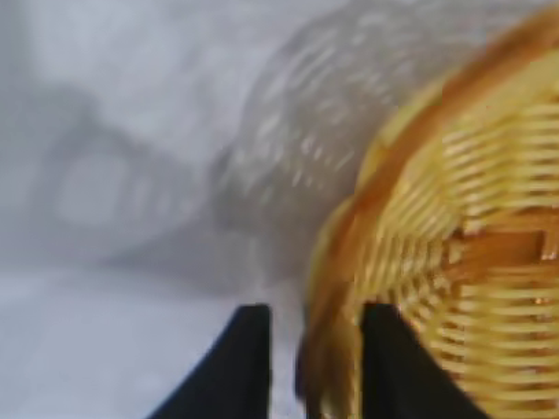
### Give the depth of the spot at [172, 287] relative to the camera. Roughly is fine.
0.16 meters or so.

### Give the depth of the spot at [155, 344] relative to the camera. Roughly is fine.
0.11 meters or so.

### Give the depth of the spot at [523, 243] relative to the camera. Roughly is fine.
0.17 meters or so.

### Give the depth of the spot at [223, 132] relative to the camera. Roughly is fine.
0.16 meters or so.

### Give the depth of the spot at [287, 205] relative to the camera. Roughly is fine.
0.16 meters or so.

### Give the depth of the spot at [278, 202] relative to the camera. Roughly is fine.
0.16 meters or so.

